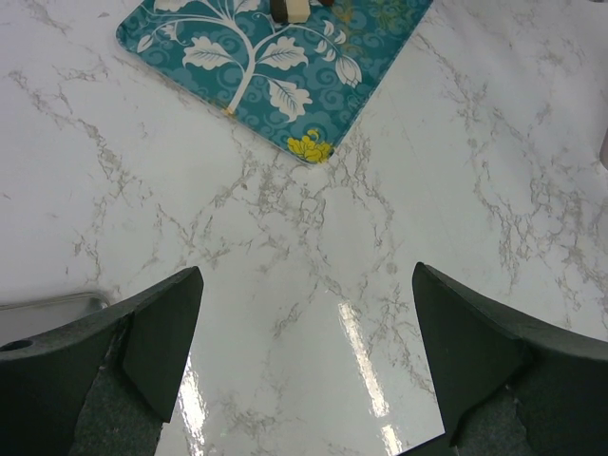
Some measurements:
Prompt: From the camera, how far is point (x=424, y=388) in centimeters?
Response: 36.7

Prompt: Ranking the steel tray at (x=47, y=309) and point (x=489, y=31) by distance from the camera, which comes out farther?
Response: point (x=489, y=31)

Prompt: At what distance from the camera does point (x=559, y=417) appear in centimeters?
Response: 6.2

